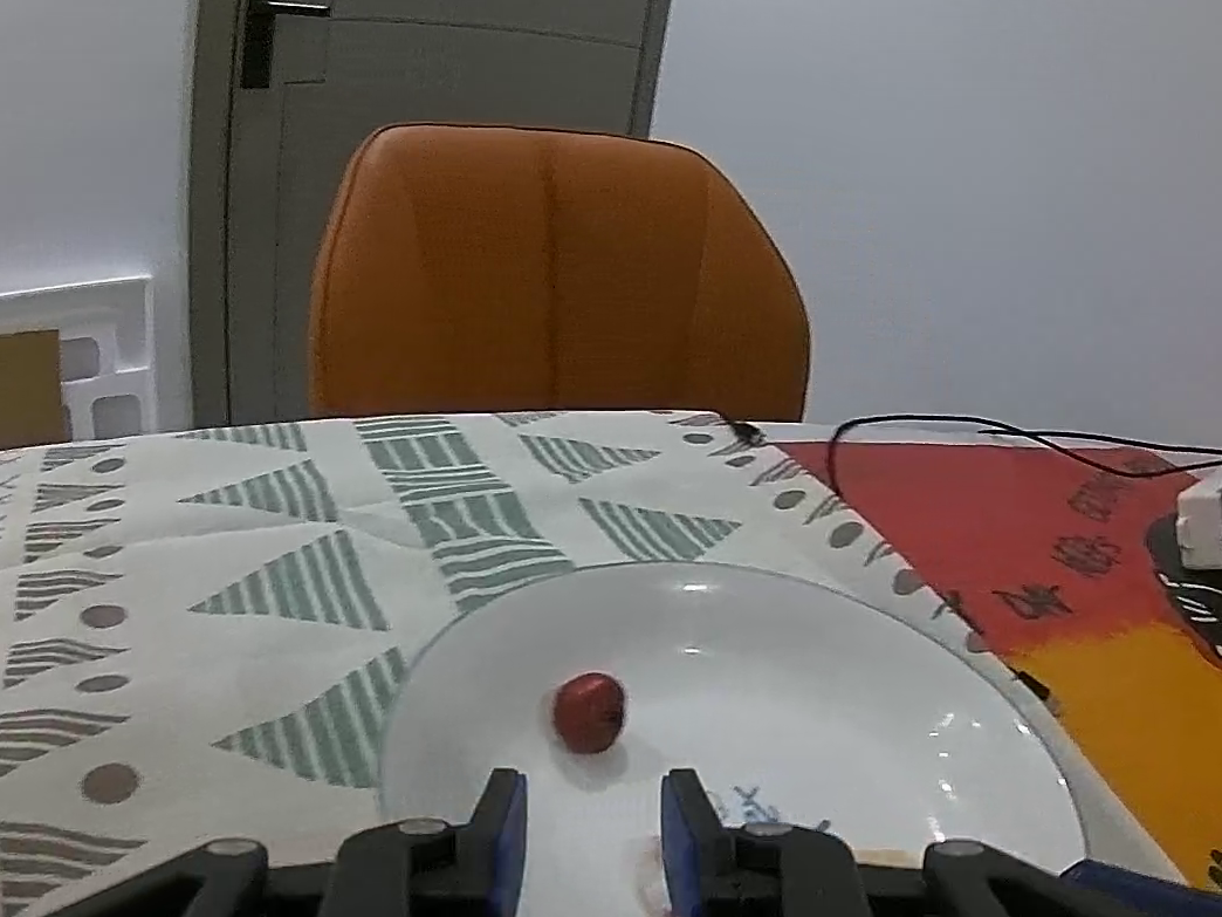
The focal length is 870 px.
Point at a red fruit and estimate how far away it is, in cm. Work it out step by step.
Pixel: (590, 707)
Edges: (588, 672), (588, 753)
Size in pixels = 753 - 672 = 81 px
Actual size: about 2.7 cm
Distance from the camera = focal length * actual size / size in pixels = 870 * 2.7 / 81 = 29.0 cm
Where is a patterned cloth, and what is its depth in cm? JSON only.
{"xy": [63, 665], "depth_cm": 27.5}
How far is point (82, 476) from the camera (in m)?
0.40
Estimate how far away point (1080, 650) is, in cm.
40.0
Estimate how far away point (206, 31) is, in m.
1.20
